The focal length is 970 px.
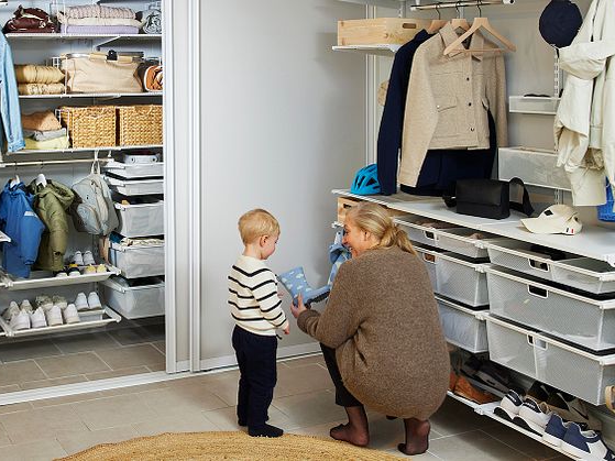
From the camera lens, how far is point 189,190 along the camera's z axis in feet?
15.7

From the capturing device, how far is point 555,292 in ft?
10.8

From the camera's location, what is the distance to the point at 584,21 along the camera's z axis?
327cm

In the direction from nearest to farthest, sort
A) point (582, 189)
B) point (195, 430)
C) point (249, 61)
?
point (582, 189)
point (195, 430)
point (249, 61)

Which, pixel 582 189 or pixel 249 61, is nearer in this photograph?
pixel 582 189

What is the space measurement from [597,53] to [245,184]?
2.19 m

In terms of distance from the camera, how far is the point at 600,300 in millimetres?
3130

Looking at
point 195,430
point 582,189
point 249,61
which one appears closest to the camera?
point 582,189

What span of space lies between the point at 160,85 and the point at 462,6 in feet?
6.86

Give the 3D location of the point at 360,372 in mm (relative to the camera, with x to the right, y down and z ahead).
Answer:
(194, 520, 3558)

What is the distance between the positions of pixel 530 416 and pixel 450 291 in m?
0.61

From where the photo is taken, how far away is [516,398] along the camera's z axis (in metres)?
3.66

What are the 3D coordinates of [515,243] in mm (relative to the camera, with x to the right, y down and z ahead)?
(787, 50, 3670)

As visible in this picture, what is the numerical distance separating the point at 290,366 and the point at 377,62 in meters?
1.66

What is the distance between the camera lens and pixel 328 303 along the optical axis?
11.9 ft

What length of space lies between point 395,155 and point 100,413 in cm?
172

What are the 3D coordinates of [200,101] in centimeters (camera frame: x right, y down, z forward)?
(-52, -63, 476)

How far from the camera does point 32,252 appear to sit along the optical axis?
520 centimetres

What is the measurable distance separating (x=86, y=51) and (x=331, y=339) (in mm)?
2920

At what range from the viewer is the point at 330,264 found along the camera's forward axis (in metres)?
5.22

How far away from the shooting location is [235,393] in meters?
4.54

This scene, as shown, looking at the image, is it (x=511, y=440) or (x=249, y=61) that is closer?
(x=511, y=440)

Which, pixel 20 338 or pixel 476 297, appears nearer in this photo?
pixel 476 297
